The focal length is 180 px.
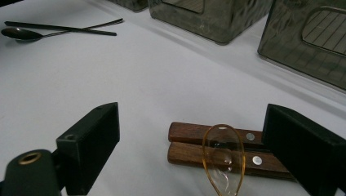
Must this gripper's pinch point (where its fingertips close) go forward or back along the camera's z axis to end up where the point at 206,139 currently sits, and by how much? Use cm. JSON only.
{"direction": "forward", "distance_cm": 2.0}

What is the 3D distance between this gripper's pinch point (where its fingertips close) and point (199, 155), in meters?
0.039

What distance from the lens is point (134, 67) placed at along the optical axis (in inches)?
8.43

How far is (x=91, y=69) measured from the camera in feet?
0.732

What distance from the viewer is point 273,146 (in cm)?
8.6

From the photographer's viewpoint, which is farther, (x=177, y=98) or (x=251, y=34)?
(x=251, y=34)

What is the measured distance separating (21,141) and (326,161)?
21.9 centimetres

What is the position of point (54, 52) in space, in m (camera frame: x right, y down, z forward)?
(-0.175, -0.067, 0.260)

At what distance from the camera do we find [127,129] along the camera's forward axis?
0.159 metres

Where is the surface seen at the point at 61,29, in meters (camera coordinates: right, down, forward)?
(-0.192, -0.119, 0.304)

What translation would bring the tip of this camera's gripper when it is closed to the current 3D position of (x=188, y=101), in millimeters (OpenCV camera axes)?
(6, -3, 58)

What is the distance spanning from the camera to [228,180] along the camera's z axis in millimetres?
117

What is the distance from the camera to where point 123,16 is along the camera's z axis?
1.023 ft

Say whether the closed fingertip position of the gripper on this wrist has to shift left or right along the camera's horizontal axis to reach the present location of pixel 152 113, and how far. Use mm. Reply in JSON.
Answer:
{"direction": "left", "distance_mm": 28}

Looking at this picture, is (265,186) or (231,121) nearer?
(265,186)

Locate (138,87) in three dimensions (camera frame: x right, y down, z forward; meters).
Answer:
(-0.037, -0.011, 0.191)

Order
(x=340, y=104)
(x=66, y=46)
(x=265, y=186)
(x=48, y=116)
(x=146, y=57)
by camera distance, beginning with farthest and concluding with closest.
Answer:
1. (x=66, y=46)
2. (x=146, y=57)
3. (x=48, y=116)
4. (x=340, y=104)
5. (x=265, y=186)

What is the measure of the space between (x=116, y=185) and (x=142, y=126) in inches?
1.97

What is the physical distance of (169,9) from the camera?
0.819 feet

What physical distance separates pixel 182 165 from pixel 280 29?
0.153 m

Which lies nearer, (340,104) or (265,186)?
(265,186)

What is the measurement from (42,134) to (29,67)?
13.2 cm

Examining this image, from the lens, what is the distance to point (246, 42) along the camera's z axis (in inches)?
8.75

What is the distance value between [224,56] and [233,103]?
0.229ft

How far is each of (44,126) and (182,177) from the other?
142 millimetres

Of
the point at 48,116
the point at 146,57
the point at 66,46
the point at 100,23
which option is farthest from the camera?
the point at 100,23

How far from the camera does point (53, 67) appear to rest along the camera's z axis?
234 mm
